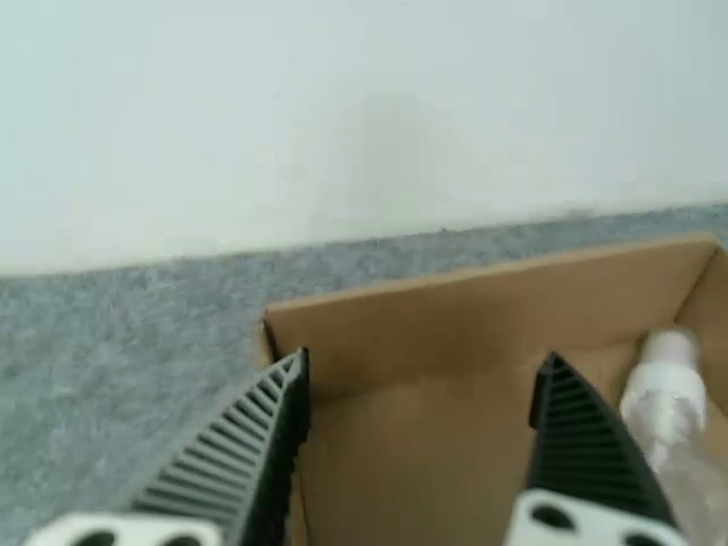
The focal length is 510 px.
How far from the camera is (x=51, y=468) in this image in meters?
0.216

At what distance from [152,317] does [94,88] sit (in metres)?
0.115

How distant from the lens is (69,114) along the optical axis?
9.76 inches

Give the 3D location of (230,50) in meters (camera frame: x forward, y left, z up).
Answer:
(0.236, 0.060, 0.103)

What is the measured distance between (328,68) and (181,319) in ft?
0.483

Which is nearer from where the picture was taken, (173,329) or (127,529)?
(127,529)

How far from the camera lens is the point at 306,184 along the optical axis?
0.969 ft

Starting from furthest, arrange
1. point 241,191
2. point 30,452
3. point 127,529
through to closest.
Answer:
point 241,191, point 30,452, point 127,529

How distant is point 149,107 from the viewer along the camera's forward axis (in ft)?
0.825

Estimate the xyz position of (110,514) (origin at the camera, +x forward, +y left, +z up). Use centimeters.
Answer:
(7.4, 3.6, -3.4)

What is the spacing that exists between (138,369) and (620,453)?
0.729 ft

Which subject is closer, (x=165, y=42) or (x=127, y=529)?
(x=127, y=529)

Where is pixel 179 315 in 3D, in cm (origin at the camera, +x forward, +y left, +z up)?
(27.2, 9.6, -2.1)

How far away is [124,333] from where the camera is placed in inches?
10.37

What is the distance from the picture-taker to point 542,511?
74mm

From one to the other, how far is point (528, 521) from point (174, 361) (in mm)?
214

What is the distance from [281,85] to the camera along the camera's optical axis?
9.92 inches

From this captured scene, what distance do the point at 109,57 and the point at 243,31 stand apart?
2.43 inches

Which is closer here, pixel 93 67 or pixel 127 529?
pixel 127 529

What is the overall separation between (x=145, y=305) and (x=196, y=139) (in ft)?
0.303

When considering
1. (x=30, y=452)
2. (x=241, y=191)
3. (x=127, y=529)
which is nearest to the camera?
(x=127, y=529)

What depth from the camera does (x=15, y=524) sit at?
0.199m

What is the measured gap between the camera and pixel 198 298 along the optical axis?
279 millimetres
